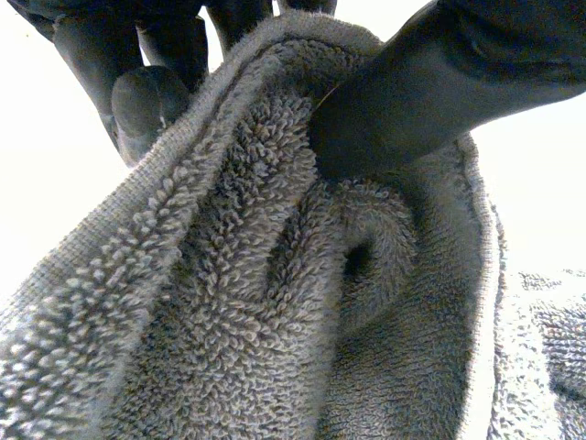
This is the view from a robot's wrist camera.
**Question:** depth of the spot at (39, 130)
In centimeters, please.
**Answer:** 54.9

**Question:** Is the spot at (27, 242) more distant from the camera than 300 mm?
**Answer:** yes

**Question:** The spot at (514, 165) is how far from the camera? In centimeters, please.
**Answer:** 56.2

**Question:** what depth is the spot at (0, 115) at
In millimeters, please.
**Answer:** 528

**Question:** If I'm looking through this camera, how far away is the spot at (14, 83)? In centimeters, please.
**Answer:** 52.6

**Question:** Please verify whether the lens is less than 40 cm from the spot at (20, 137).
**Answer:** no

